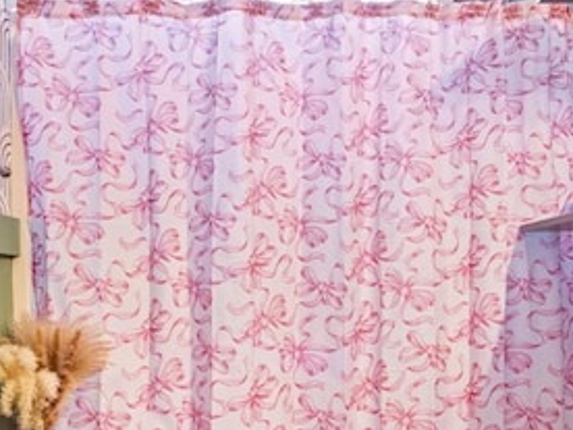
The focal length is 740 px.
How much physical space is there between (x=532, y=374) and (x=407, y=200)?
1.70ft

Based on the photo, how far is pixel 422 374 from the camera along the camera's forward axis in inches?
67.9

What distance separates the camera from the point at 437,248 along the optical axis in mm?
1747

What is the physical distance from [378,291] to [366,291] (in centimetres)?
3

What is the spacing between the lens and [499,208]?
176 cm

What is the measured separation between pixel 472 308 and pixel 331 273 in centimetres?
35

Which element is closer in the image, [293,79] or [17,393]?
[17,393]

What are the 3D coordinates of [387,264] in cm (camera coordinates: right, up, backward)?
(24, -12, -174)

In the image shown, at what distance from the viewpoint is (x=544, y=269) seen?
1.77 metres

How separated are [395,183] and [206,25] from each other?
58cm

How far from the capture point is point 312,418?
1.72m

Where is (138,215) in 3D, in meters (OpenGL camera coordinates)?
(-0.35, 0.00, -1.75)

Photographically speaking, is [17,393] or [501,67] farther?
[501,67]

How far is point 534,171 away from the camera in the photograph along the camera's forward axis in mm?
1771

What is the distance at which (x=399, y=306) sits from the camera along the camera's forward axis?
173 centimetres

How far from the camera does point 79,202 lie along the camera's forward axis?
5.77ft

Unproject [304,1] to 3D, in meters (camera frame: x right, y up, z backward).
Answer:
(0.05, 0.55, -1.95)

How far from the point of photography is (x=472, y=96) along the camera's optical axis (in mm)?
1779

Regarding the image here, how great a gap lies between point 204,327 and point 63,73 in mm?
678

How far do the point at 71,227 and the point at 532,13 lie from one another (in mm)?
1208
